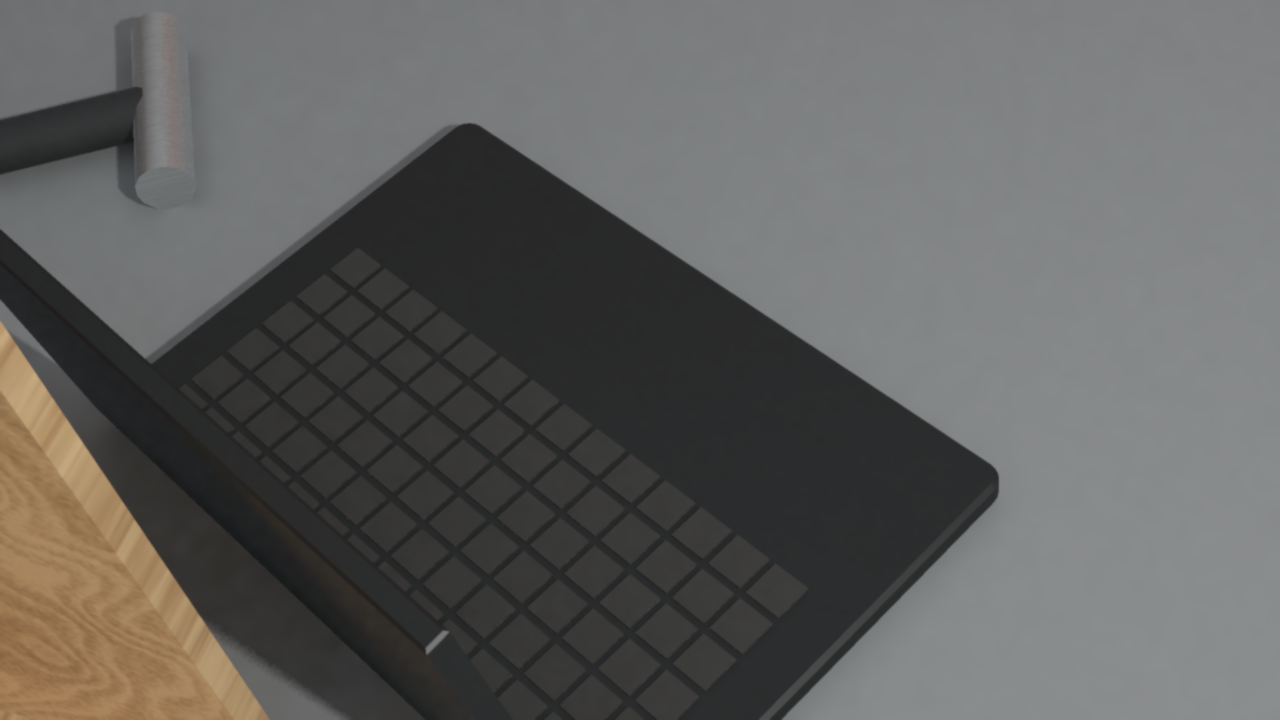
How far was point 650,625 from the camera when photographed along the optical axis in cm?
65.0

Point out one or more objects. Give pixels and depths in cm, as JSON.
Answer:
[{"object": "hammer", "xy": [123, 119], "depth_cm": 84.8}]

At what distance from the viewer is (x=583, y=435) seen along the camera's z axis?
70.7 centimetres

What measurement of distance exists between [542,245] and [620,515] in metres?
0.144

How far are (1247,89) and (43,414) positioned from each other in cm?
54.0

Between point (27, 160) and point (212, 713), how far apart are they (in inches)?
14.27

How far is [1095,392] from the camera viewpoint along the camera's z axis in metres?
0.699

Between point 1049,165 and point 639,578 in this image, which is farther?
point 1049,165

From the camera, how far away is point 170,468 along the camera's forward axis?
26.60 inches

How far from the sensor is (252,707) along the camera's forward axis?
1.992 ft

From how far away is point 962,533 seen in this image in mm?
666

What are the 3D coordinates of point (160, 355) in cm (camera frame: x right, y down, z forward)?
(-20.8, -0.2, 78.1)

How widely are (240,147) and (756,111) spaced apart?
0.245 meters

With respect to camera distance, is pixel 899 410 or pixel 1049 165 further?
pixel 1049 165

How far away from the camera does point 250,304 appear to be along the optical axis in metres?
0.775

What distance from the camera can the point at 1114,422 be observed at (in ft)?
2.262

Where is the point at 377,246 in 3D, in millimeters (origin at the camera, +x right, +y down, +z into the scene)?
(-114, -49, 785)
